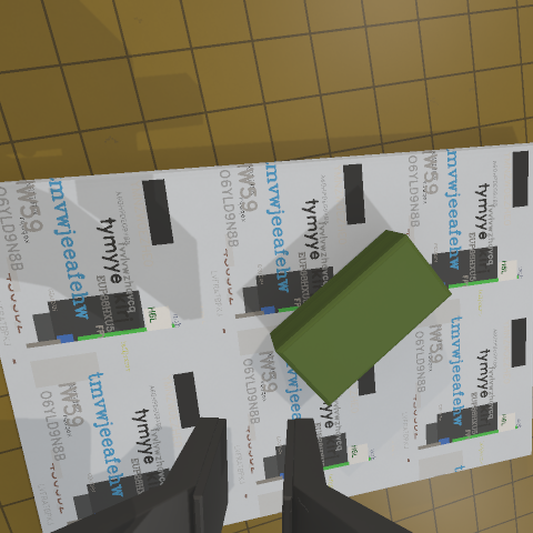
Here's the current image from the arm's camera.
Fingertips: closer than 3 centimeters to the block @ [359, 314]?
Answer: nope
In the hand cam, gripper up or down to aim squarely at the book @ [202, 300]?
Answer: up
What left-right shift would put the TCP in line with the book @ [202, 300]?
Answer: left: 2.2 centimeters
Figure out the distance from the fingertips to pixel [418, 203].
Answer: 9.8 centimeters
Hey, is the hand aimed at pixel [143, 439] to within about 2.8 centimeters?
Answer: nope
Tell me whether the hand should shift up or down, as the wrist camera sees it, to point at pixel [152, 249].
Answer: up
